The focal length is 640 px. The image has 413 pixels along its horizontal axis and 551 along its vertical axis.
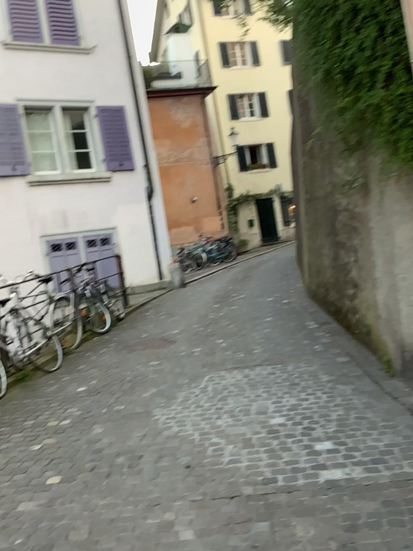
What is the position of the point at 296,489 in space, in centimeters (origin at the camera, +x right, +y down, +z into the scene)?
(46, 110, 335)

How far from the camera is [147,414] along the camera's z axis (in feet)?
16.0

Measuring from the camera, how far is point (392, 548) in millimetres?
2718

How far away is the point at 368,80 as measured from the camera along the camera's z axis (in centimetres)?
441

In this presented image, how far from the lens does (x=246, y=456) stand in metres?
3.86

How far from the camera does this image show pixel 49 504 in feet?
11.5

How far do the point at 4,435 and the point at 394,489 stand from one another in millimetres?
2932

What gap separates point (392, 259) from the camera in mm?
4811

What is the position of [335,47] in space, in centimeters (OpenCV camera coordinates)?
(89, -158, 444)

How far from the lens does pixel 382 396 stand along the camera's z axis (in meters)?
4.59

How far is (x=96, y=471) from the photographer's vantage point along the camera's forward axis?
154 inches

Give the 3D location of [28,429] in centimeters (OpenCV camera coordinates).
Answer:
(-136, 118, 488)

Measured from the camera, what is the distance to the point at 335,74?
456 centimetres
